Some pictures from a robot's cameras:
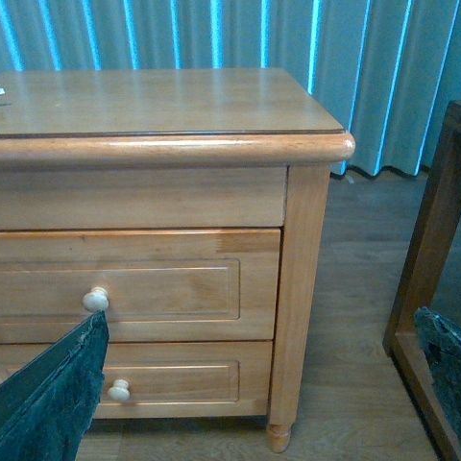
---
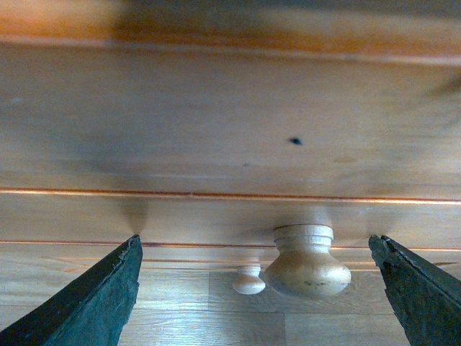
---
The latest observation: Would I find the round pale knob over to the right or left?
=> right
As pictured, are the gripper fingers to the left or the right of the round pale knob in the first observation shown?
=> right
